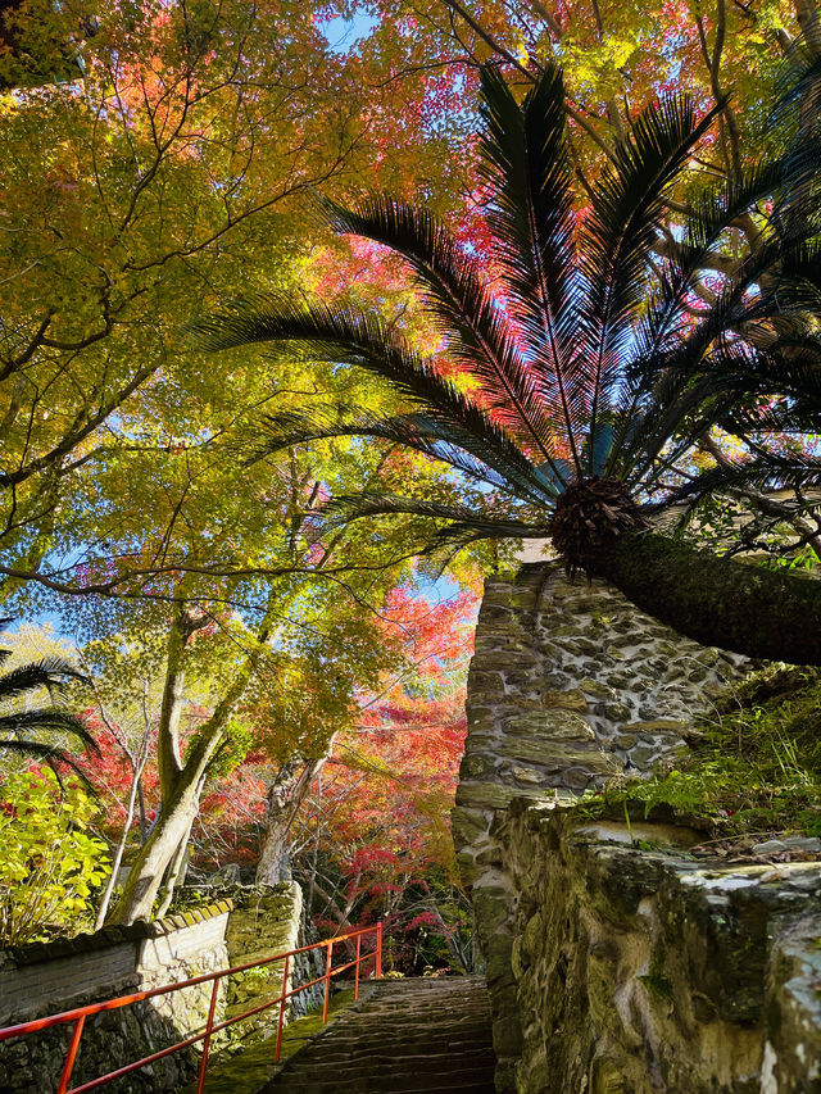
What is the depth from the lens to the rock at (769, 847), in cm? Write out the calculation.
Edge pixels: (752, 851), (787, 848)
Real span parallel to the image plane: about 9.1 cm
Span in pixels = sqrt((787 - 752)^2 + (851 - 848)^2) = 35 px
Focal length: about 640 px
Depth = focal length * real span / span in pixels = 640 * 9.1 / 35 = 166.4 cm
